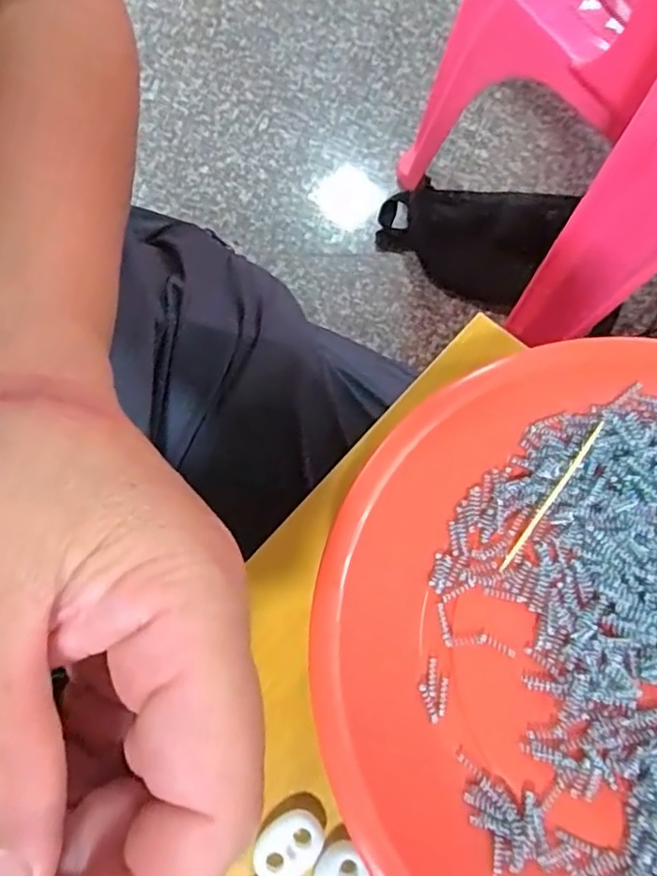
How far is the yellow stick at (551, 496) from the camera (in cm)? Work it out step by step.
Opposite edges: (604, 422), (500, 573)
Physical span ≈ 6.1 cm
Span in pixels = √((604 - 500)² + (573 - 422)²) = 183 px
Focal length ≈ 590 px
Distance = focal length × physical span / span in pixels = 590 × 6.1 / 183 = 19.7 cm
